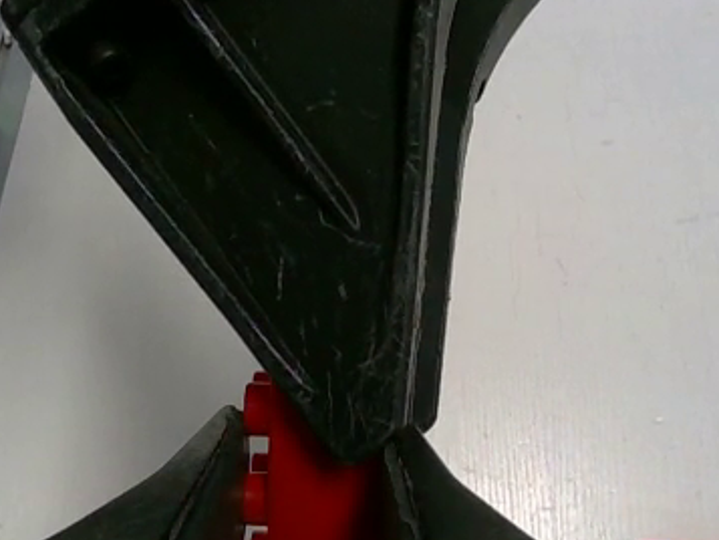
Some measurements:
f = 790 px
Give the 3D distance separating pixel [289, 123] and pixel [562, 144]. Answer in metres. 0.366 metres
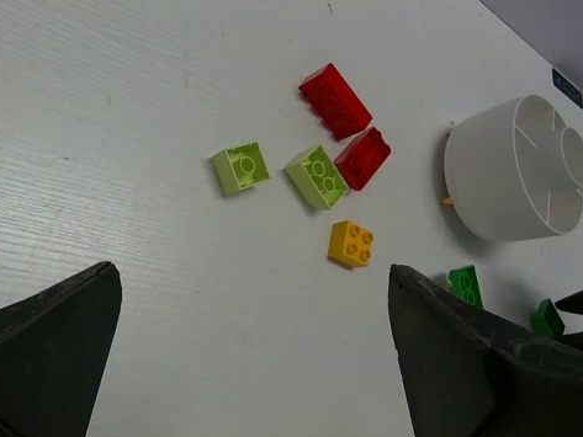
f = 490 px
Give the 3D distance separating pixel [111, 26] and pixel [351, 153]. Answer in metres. 0.220 metres
